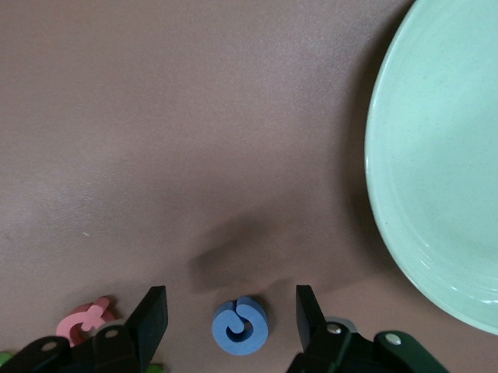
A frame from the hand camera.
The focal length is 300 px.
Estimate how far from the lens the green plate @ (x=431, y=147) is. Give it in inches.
6.0 in

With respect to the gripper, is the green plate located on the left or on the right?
right

